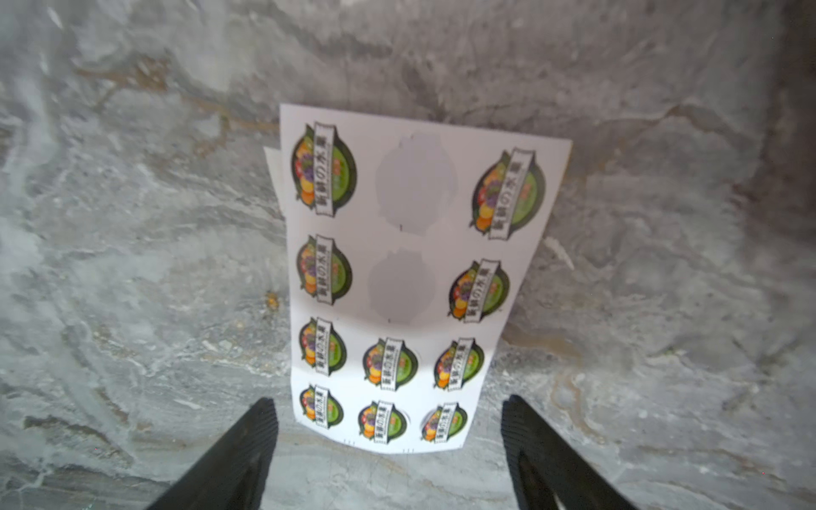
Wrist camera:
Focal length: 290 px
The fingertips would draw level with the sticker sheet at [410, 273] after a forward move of 0.017 meters.
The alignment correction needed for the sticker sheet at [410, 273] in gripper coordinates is 0.005 meters right and 0.041 meters up.
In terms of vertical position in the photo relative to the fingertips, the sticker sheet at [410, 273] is further up.
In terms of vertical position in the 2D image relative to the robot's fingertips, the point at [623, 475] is further down.
